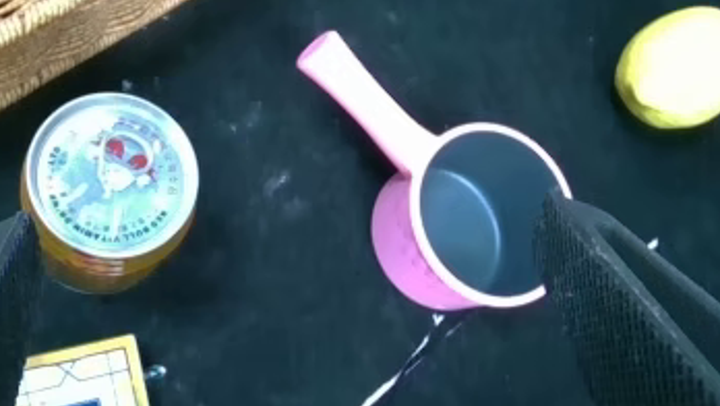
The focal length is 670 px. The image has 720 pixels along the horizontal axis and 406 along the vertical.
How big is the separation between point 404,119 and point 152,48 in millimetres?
130

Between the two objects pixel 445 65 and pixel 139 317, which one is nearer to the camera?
pixel 139 317

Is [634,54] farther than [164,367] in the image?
Yes

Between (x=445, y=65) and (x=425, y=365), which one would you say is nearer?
(x=425, y=365)

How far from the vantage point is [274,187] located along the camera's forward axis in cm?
33.7

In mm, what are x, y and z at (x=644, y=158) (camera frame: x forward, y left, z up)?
(448, -169, 26)

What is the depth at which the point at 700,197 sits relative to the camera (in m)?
0.46

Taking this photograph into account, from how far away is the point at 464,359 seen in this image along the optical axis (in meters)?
0.36

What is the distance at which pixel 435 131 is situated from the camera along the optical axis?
387 mm

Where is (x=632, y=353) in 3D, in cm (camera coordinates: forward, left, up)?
(10.0, -3.7, -2.1)

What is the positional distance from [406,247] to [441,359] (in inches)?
2.77

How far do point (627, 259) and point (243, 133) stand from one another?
254mm

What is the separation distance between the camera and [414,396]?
13.51 inches

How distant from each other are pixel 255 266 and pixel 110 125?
4.70 inches

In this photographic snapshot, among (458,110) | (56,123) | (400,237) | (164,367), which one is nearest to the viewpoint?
(56,123)

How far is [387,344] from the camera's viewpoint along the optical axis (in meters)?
0.34

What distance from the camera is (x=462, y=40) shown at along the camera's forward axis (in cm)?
40.9

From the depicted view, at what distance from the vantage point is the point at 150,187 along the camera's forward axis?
0.23 meters

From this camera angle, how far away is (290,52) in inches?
14.15

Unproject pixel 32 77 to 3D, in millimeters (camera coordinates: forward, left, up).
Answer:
(285, 148, 58)

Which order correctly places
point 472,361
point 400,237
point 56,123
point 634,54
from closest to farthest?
point 56,123 < point 400,237 < point 472,361 < point 634,54

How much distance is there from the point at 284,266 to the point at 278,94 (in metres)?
0.09

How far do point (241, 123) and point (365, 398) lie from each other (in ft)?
0.50
